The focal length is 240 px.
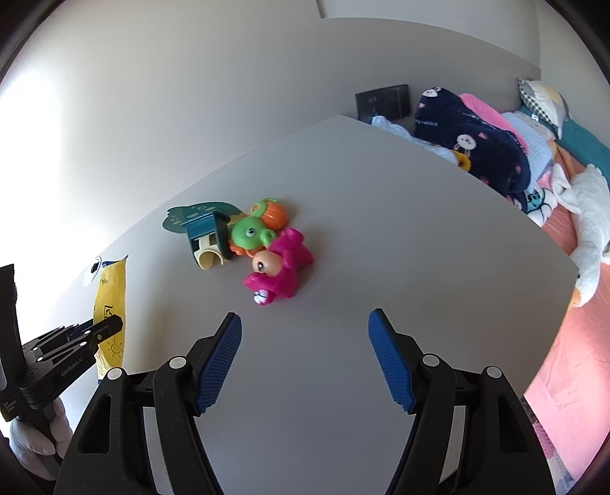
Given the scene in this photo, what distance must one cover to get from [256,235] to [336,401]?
0.522 feet

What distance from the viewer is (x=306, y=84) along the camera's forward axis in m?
0.343

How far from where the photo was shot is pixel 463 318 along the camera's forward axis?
14.9 cm

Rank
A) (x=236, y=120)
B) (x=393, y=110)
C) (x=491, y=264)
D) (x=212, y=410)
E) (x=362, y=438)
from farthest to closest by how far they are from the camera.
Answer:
(x=393, y=110), (x=236, y=120), (x=491, y=264), (x=212, y=410), (x=362, y=438)

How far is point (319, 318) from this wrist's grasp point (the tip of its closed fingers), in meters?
0.054

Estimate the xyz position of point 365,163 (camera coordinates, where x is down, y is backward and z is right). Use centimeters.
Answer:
(-12.4, -29.1, 8.1)

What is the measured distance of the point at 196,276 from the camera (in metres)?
0.235

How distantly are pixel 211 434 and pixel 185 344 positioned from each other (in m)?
0.088

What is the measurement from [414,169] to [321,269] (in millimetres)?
187

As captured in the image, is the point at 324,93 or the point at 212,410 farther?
the point at 324,93

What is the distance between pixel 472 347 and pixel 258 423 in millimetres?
170

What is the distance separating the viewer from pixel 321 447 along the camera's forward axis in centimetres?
11.9

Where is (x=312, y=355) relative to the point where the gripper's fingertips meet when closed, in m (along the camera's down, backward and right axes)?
(0.037, -0.034, 0.004)

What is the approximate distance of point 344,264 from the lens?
20.5cm

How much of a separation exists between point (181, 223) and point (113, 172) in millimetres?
231

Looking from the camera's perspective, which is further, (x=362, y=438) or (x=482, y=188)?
(x=482, y=188)

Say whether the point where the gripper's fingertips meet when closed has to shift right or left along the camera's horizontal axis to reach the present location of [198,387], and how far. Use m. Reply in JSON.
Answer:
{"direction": "left", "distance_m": 0.038}

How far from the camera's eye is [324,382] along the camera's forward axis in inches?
5.88

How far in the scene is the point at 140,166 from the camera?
0.294 meters

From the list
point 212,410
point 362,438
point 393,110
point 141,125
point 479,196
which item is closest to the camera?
point 362,438

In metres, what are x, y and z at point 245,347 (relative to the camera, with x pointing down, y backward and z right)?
(0.074, -0.177, -0.049)

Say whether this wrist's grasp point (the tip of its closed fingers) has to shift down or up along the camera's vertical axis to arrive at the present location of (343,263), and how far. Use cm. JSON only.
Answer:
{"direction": "up", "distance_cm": 3.0}

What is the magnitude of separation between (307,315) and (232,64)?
375mm

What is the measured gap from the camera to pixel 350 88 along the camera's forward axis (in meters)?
0.384

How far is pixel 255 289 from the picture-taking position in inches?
6.99

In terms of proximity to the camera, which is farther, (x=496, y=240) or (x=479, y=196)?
(x=479, y=196)

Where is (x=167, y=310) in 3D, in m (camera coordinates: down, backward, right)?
(0.058, -0.215, -0.147)
